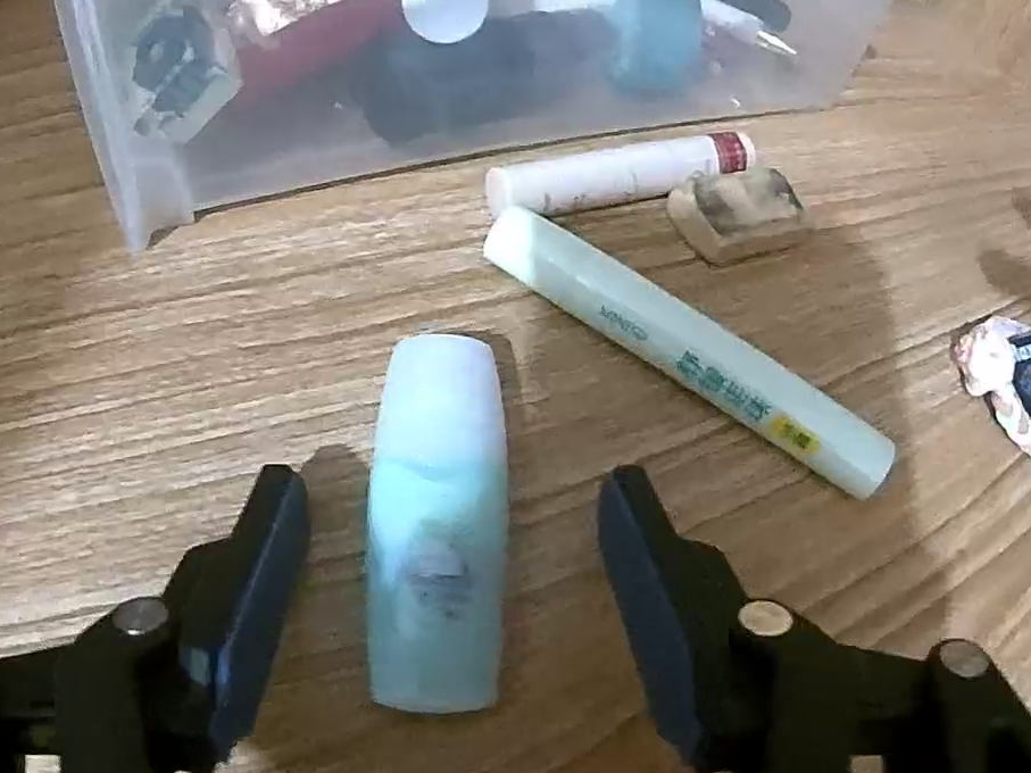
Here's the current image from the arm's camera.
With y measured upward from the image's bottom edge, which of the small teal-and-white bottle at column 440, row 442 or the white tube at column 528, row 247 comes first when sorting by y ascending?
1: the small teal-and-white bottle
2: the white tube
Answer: 1
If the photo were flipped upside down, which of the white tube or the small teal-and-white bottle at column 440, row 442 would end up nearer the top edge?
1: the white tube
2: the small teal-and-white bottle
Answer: 2
